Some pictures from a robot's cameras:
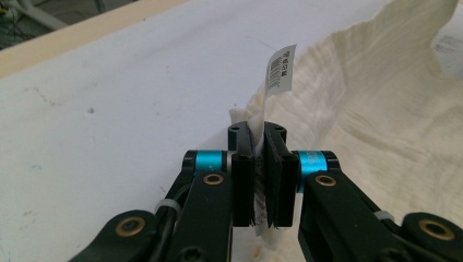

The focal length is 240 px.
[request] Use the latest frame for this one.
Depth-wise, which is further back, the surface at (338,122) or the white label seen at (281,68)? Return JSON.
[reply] {"answer": "surface at (338,122)"}
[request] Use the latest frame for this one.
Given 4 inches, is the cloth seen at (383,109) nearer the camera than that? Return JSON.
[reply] {"answer": false}
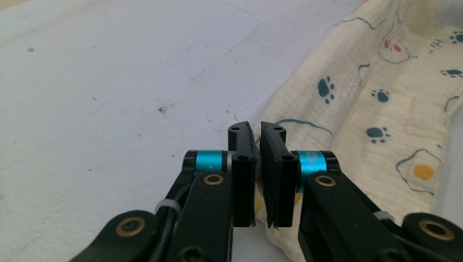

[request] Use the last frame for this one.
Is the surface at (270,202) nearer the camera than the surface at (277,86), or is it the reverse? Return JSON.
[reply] {"answer": "surface at (270,202)"}
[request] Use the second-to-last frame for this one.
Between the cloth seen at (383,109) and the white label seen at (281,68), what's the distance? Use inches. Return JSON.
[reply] {"answer_in": 6.0}
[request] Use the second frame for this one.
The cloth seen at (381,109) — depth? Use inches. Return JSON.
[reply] {"answer_in": 7.4}
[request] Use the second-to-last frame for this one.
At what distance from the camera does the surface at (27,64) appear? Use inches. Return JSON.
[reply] {"answer_in": 9.3}
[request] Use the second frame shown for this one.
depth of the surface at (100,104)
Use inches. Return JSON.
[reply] {"answer_in": 7.4}
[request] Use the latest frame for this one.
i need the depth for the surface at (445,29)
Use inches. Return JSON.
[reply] {"answer_in": 10.1}
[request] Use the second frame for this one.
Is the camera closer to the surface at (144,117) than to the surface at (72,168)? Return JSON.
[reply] {"answer": false}
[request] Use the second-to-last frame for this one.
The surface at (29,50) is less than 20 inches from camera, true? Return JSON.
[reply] {"answer": true}
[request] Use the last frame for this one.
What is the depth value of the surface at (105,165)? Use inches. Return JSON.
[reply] {"answer_in": 6.2}
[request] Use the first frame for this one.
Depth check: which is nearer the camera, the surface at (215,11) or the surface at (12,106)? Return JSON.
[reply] {"answer": "surface at (12,106)"}
